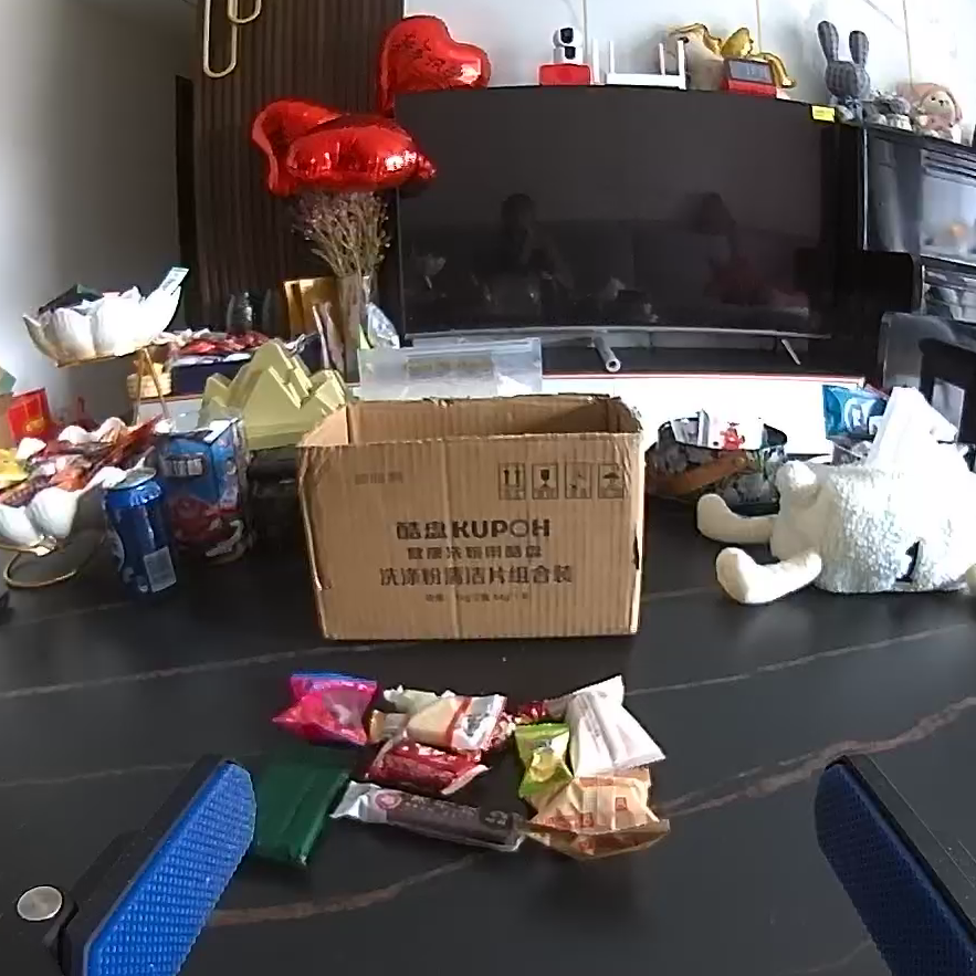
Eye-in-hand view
[request] To lose sight of the plush toy as quickly as possible by panning, which way should the camera go, right or left?
[reply] left
[request] Would rotating the camera to the left push the plush toy further from the centre of view?
[reply] yes
